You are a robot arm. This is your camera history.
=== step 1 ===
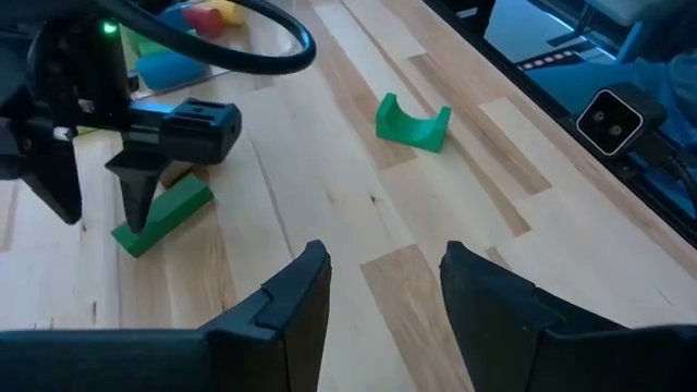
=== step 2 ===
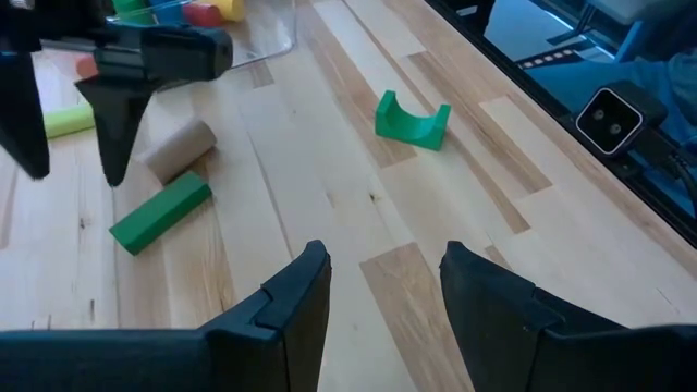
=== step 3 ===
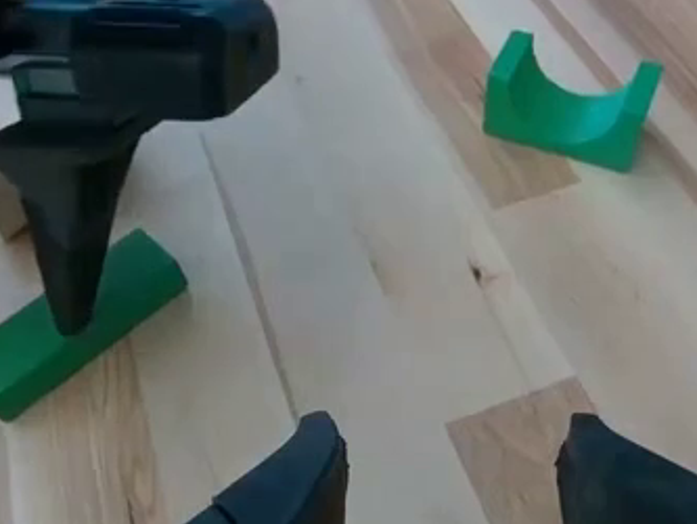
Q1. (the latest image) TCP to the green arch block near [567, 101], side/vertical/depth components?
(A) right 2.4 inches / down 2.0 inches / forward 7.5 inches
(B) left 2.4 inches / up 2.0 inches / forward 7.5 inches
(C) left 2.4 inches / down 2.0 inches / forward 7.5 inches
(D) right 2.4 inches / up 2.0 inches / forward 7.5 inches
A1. D

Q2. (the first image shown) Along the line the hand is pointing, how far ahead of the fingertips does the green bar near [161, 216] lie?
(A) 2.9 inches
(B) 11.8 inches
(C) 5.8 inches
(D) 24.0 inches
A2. C

